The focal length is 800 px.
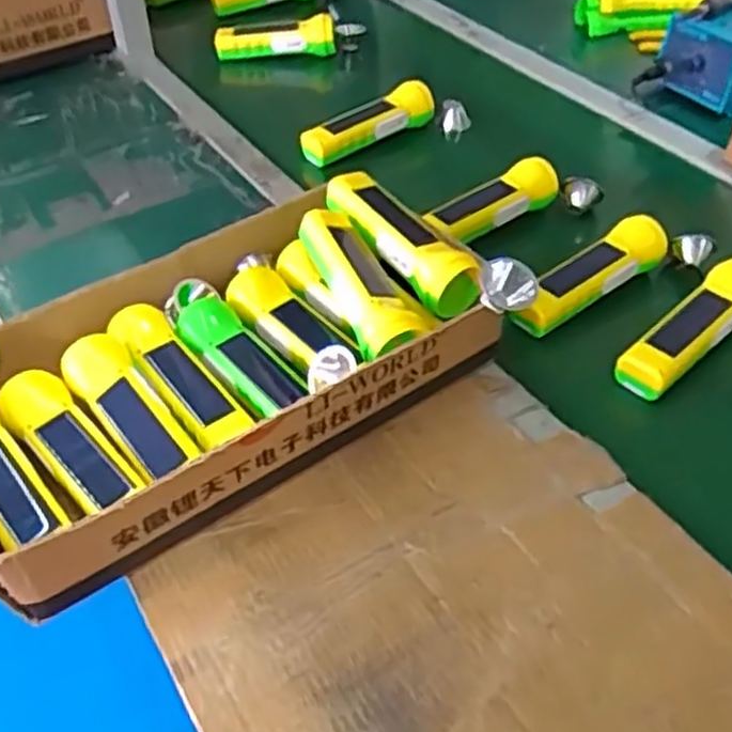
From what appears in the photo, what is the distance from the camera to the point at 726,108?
3.144ft

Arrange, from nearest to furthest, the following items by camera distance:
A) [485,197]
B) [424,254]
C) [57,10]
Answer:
[424,254] < [485,197] < [57,10]

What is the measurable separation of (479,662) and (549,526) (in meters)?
0.113

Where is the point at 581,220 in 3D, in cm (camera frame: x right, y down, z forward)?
(22.8, -15.3, 85.5)

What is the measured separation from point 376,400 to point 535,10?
117.7cm

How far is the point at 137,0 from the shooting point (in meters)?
1.080

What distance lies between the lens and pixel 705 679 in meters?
0.467

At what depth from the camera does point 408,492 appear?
1.889 ft

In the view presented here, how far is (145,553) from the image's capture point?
519 mm

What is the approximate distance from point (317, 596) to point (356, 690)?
0.225 feet

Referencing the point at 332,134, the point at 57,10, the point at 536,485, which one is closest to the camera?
the point at 536,485

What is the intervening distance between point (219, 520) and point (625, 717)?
0.944 ft

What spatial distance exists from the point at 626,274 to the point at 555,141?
413 millimetres

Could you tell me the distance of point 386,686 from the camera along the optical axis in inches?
18.50

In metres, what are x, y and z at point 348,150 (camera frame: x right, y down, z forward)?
(-0.020, -0.245, 0.922)

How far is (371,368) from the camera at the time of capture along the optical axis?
1.836ft

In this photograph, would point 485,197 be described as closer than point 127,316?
No

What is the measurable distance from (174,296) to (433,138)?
45.7 cm

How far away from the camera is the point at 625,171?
1.091 metres

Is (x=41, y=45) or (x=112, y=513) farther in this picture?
(x=41, y=45)

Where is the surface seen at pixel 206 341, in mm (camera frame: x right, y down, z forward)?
(-125, -19, 629)

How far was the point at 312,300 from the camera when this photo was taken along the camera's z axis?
2.188 ft
